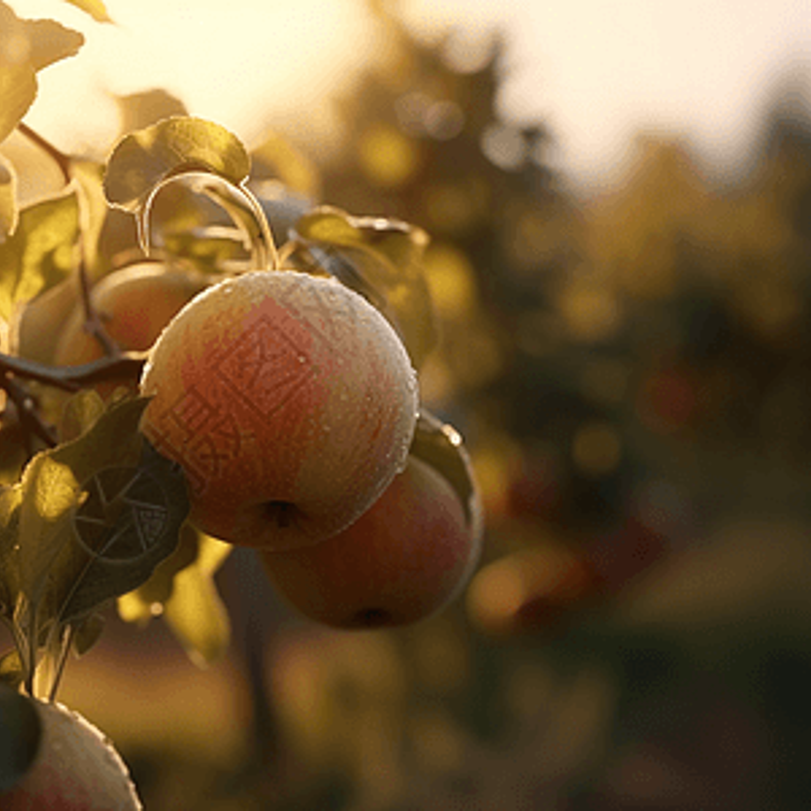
range to the ripe apple @ <279, 406> (millimeters): 450
the point at <220, 390> camera depth (millimeters): 446
depth excess of the point at <371, 244> over the point at <163, 509> (millimeters): 111
the point at <220, 147> distance to camera (millimeters): 461
